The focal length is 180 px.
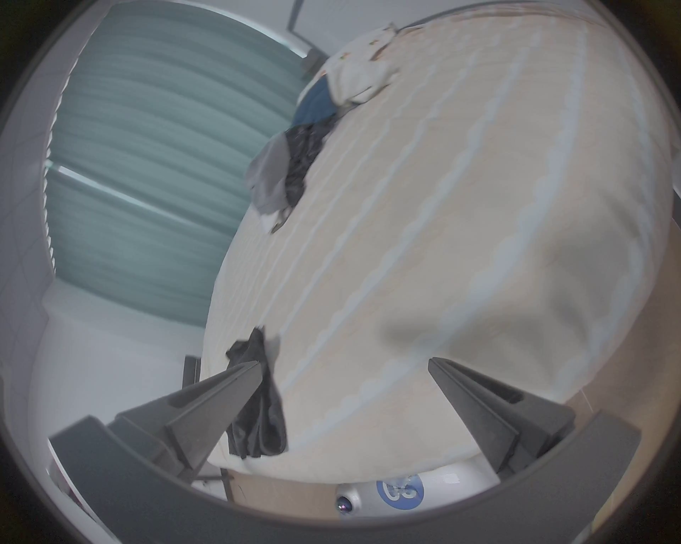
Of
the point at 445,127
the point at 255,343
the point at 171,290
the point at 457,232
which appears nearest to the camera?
the point at 457,232

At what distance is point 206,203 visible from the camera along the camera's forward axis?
4.492ft

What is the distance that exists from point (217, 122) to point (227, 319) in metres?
1.479

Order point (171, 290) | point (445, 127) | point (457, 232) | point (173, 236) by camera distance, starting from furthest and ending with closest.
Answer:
1. point (171, 290)
2. point (173, 236)
3. point (445, 127)
4. point (457, 232)

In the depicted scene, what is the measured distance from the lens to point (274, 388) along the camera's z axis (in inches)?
9.59

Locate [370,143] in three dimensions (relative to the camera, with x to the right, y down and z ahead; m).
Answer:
(0.048, -0.200, 0.248)

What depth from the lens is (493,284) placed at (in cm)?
9.5

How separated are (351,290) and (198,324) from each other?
3.018 metres

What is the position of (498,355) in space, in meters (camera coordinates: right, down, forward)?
(0.093, 0.049, 0.082)

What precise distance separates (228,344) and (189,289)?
77.26 inches

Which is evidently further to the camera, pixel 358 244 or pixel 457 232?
pixel 358 244

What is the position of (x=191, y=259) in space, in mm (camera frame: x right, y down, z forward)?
(-1580, -136, 1631)

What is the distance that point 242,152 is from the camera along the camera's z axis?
1.233m

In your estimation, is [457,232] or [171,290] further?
[171,290]

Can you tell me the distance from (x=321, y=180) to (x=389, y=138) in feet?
0.531

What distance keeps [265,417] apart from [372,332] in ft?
0.722

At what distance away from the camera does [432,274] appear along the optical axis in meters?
0.129

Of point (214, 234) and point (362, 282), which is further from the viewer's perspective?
point (214, 234)

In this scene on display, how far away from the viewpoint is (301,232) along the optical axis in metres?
0.328

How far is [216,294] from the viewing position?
1186 millimetres

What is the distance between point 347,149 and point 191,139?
1587 millimetres

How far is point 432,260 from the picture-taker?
0.433ft

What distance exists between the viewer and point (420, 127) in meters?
0.177
